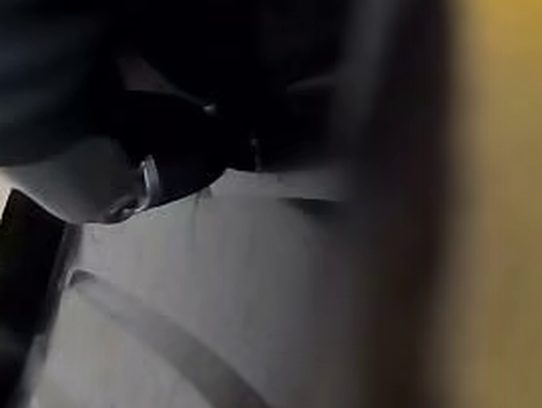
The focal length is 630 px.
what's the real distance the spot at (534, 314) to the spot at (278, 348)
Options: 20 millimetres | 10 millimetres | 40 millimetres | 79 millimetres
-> 79 millimetres
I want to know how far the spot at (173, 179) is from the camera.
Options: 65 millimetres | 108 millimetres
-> 108 millimetres
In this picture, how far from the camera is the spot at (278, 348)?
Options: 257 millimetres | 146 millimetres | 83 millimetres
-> 146 millimetres
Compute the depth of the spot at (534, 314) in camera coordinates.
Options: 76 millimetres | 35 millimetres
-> 76 millimetres
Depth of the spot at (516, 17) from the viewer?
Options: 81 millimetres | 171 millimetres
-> 81 millimetres
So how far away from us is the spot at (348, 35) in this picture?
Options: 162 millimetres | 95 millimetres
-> 95 millimetres
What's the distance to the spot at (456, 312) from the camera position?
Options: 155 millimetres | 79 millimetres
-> 79 millimetres
